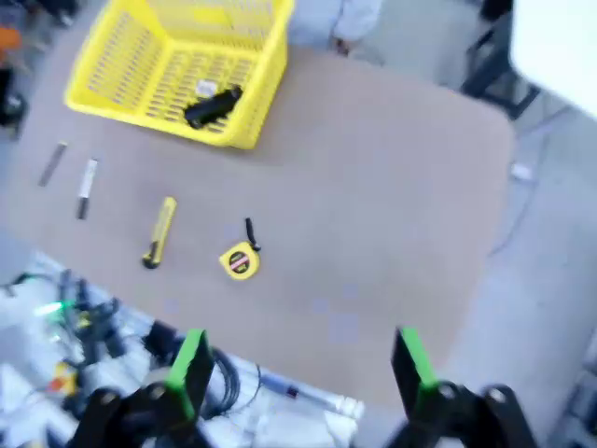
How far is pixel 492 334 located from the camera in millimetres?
1364

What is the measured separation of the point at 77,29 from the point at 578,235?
7.272ft

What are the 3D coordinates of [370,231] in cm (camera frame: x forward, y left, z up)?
(56.8, -12.3, 0.4)

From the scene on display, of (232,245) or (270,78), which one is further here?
(232,245)

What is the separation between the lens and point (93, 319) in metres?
0.790

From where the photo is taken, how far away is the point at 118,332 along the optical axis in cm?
79.6

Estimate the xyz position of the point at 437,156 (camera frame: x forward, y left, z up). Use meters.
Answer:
(0.554, -0.244, 0.136)

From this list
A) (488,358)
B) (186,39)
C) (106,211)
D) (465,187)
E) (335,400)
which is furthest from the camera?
(488,358)

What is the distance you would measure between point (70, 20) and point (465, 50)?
8.485ft

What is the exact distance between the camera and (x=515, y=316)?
134.8 cm

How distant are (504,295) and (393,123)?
121.9cm

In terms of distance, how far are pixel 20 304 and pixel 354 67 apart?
38.82 inches

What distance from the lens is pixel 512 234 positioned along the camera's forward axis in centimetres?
136.0

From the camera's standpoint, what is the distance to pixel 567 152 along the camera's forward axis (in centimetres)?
131.5

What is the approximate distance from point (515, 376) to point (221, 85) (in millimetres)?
1744

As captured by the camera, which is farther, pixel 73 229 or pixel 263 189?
pixel 73 229

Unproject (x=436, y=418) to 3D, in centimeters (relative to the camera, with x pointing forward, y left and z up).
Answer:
(9.6, -4.6, -6.2)

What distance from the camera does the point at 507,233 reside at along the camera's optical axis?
1.363 metres

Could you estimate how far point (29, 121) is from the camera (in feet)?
2.286

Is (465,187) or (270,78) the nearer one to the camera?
(270,78)

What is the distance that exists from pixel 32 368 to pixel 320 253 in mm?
1087

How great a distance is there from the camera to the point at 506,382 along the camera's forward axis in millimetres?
1343

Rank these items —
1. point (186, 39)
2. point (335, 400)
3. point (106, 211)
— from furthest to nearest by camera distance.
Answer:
point (335, 400) > point (106, 211) > point (186, 39)
